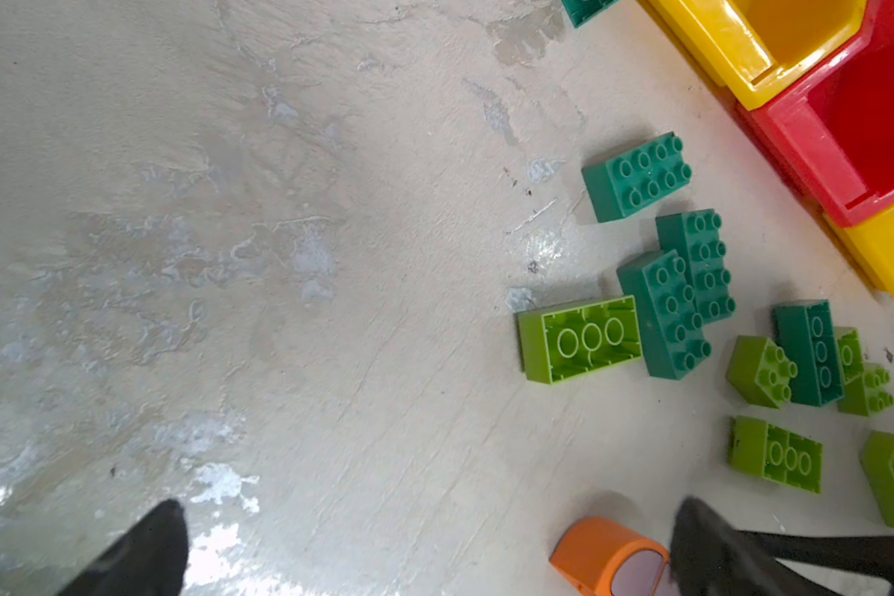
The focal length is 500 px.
Operator: Which way, right or left, should the robot turn its wrist to bring the orange lego at (x=609, y=559) to the middle of the picture?
Robot: right
Operator: Looking through the wrist camera, on which side of the gripper would you not find the orange lego at (x=609, y=559): right or left?
Robot: left
